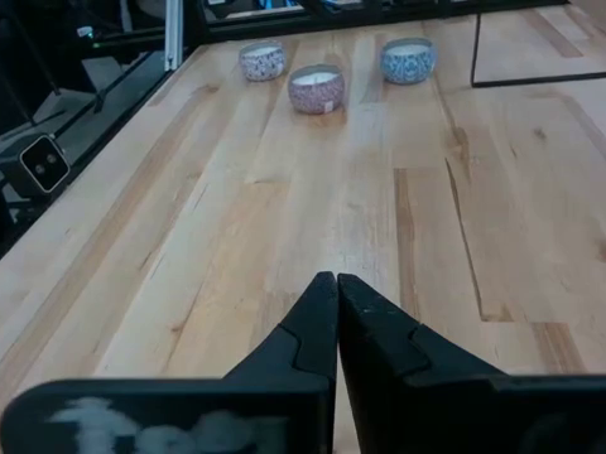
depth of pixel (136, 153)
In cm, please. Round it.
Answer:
45
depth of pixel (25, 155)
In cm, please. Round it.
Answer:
37
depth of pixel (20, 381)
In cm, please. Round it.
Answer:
25
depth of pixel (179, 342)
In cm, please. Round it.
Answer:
25
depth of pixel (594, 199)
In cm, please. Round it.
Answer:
29
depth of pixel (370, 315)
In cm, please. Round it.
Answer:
8
